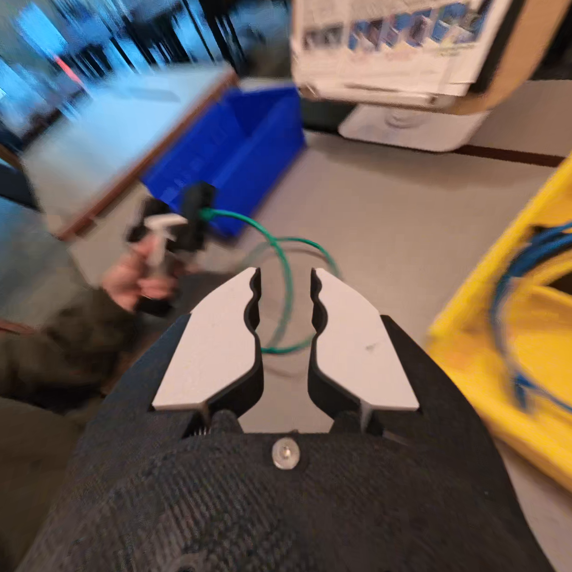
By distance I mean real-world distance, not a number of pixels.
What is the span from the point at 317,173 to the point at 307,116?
208 mm

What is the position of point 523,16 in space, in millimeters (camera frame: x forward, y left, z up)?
(223, -221, 251)

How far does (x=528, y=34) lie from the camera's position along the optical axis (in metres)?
0.227

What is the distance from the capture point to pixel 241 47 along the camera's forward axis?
2897 millimetres

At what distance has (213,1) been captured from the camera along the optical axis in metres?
2.478

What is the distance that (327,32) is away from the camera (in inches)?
13.74

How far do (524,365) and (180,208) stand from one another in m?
0.413

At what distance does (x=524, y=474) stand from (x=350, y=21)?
0.532m

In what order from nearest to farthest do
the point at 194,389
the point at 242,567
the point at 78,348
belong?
the point at 242,567, the point at 194,389, the point at 78,348

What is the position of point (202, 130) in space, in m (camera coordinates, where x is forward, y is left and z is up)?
(0.520, 0.180, 0.337)

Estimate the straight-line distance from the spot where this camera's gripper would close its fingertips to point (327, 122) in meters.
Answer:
0.523

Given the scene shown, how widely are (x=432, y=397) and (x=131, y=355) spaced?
46.7 cm

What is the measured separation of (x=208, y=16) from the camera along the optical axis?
2.540 meters

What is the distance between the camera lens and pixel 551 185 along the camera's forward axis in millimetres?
194

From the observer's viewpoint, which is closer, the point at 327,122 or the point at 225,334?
the point at 225,334

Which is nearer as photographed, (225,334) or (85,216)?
(225,334)

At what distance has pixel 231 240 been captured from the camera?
0.458 meters

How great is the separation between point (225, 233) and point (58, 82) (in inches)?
137.25

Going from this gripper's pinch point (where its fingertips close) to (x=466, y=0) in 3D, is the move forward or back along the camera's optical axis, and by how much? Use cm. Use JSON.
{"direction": "forward", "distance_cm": 9.8}

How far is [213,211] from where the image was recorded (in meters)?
0.289

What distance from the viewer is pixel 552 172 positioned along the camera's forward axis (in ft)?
0.984

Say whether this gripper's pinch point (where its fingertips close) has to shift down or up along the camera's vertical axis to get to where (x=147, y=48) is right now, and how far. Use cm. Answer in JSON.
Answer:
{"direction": "up", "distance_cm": 317.2}

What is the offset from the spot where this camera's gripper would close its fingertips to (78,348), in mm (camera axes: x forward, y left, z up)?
(220, 315, -103)

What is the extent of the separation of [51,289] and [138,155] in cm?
217.0

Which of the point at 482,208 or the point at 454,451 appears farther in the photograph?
the point at 482,208

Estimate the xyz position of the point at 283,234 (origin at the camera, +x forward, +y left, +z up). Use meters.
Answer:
(0.417, 0.004, 0.089)

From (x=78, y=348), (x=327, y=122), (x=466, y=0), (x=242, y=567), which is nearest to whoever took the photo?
(x=242, y=567)
